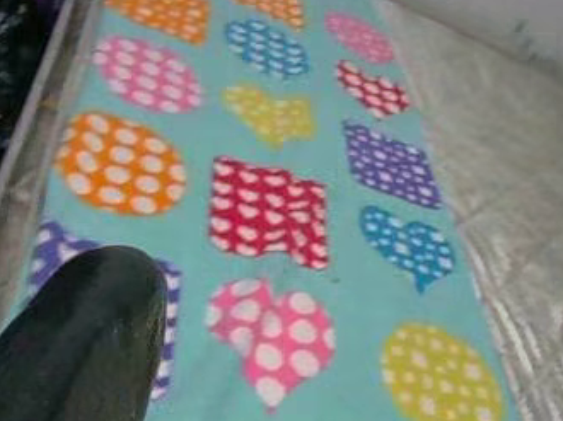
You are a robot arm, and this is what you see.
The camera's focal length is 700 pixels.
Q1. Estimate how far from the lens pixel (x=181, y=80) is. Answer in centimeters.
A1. 81.1 cm.

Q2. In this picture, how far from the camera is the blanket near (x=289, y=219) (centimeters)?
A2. 71.0 cm.

